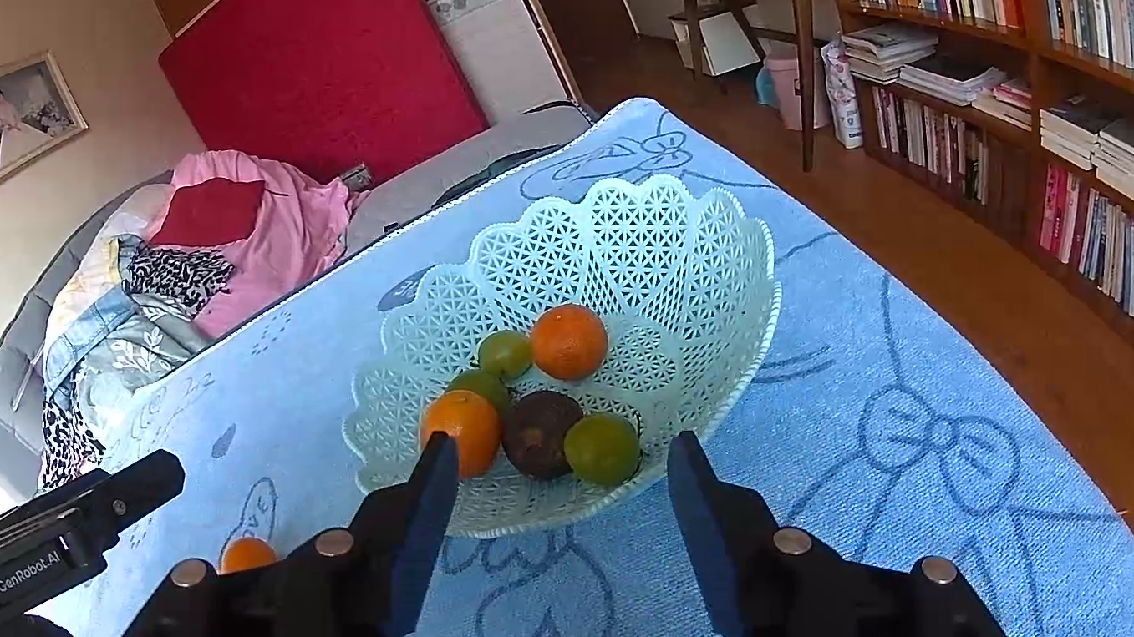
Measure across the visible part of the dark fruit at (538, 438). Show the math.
True size ≈ 3.9 cm
Edge pixels: (529, 476), (550, 391)
Size in pixels = √((550 − 529)² + (476 − 391)²) = 88 px
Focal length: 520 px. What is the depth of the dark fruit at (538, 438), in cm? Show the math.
Distance from the camera = focal length × true size ÷ size in pixels = 520 × 3.9 ÷ 88 = 23.0 cm
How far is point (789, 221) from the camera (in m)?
0.298
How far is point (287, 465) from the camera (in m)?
0.323
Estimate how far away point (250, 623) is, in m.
0.061
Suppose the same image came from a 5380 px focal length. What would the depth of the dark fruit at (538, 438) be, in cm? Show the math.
Distance from the camera = focal length × true size ÷ size in pixels = 5380 × 3.9 ÷ 88 = 238.4 cm
